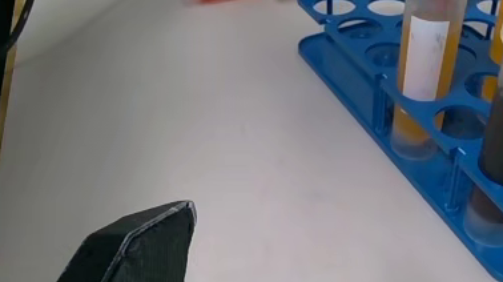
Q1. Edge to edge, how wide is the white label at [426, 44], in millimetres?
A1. 17 millimetres.

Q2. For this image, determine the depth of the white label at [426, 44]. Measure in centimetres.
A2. 24.9 centimetres.

